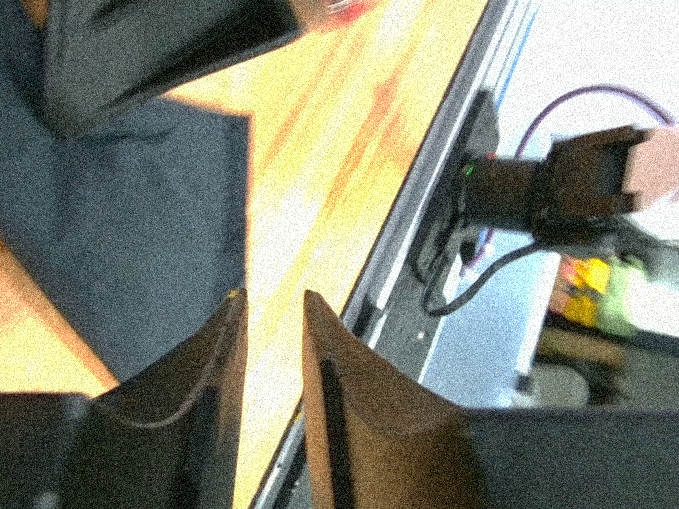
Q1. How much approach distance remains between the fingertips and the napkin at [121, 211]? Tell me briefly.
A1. That'd be 4.6 centimeters.

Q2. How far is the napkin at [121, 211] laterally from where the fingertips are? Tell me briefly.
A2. Best guess: 5.7 centimeters to the left.

